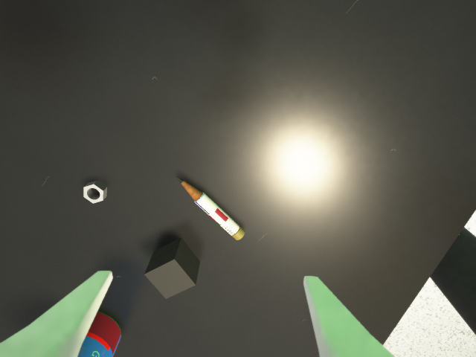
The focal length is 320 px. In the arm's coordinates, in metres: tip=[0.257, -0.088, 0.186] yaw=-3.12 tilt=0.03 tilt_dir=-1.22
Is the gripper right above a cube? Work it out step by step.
Cube: at (173, 268)
Where the gripper would land: (227, 141)
Error right in the picture ≈ -0.052 m
Error up in the picture ≈ -0.123 m
Picture right, in the arm's axes = (cos(yaw), sin(yaw)) = (cos(-3.12), sin(-3.12)) = (-1.000, -0.022)
Picture up, in the arm's axes = (-sin(yaw), cos(yaw)) = (0.022, -1.000)
Move = error right × picture right + error up × picture up = -0.052 × (-1.000, -0.022) + (-0.123) × (0.022, -1.000) = (0.049, 0.124) m
Goal = tip + move = (0.257, -0.088) + (0.049, 0.124) = (0.306, 0.036) m
Distance to move = √(0.049² + 0.124²) = 0.133 m
Lined up (within 0.02 m)? 0.133 ≥ 0.02, so no
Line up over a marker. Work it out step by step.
Marker: at (213, 211)
Where the gripper would land: (227, 141)
Error right in the picture ≈ -0.014 m
Error up in the picture ≈ -0.070 m
Picture right, in the arm's axes = (cos(yaw), sin(yaw)) = (cos(-3.12), sin(-3.12)) = (-1.000, -0.022)
Picture up, in the arm's axes = (-sin(yaw), cos(yaw)) = (0.022, -1.000)
Move = error right × picture right + error up × picture up = -0.014 × (-1.000, -0.022) + (-0.070) × (0.022, -1.000) = (0.012, 0.070) m
Goal = tip + move = (0.257, -0.088) + (0.012, 0.070) = (0.269, -0.018) m
Distance to move = √(0.012² + 0.070²) = 0.071 m
Lined up already (within 0.02 m)? 0.071 ≥ 0.02, so no
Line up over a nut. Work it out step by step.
Nut: at (91, 195)
Where the gripper would land: (227, 141)
Error right in the picture ≈ -0.138 m
Error up in the picture ≈ -0.059 m
Picture right, in the arm's axes = (cos(yaw), sin(yaw)) = (cos(-3.12), sin(-3.12)) = (-1.000, -0.022)
Picture up, in the arm's axes = (-sin(yaw), cos(yaw)) = (0.022, -1.000)
Move = error right × picture right + error up × picture up = -0.138 × (-1.000, -0.022) + (-0.059) × (0.022, -1.000) = (0.137, 0.062) m
Goal = tip + move = (0.257, -0.088) + (0.137, 0.062) = (0.394, -0.026) m
Distance to move = √(0.137² + 0.062²) = 0.150 m
Lined up already (within 0.02 m)? 0.150 ≥ 0.02, so no
